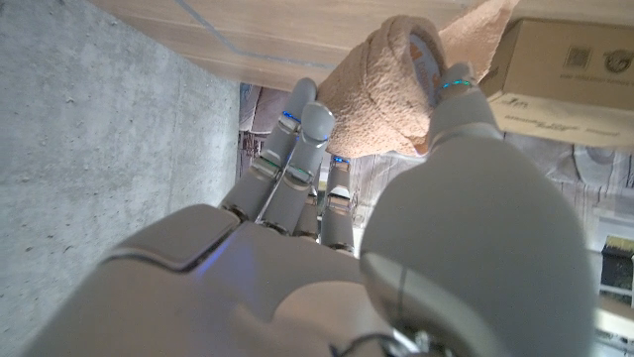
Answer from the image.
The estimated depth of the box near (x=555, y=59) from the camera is 211 mm.
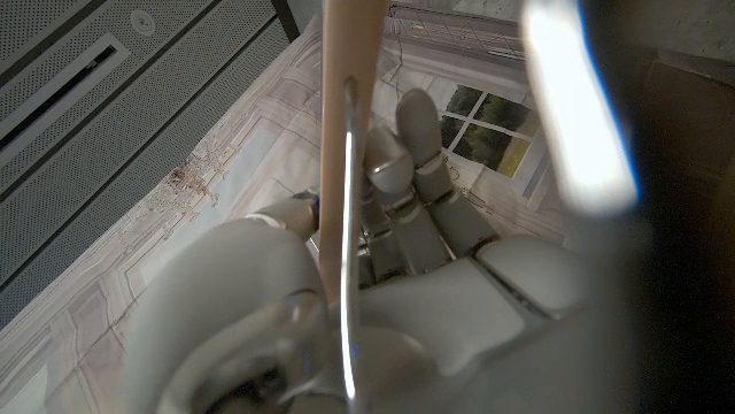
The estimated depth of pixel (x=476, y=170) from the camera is 493 mm.
